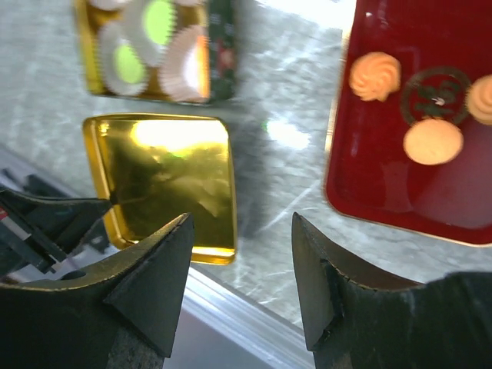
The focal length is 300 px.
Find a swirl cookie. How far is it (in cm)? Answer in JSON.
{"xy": [374, 72], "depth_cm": 25.8}
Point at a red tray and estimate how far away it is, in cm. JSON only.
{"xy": [438, 38], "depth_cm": 24.3}
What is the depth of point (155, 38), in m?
0.334
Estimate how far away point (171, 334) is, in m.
0.112
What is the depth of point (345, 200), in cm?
32.1
